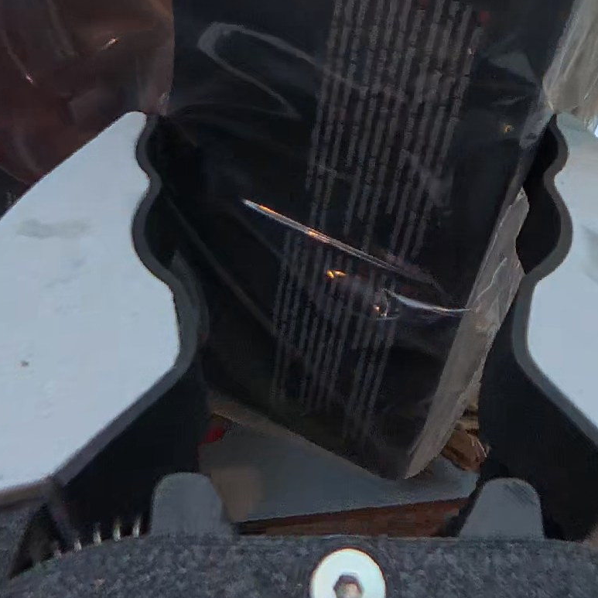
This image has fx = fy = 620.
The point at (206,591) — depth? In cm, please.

Approx. 5.7 cm.

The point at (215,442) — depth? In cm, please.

Approx. 99.2 cm.

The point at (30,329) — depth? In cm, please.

Approx. 8.1 cm.

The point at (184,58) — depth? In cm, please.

Approx. 11.5 cm.

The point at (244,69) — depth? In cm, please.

Approx. 11.2 cm.

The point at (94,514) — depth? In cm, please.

Approx. 7.4 cm.

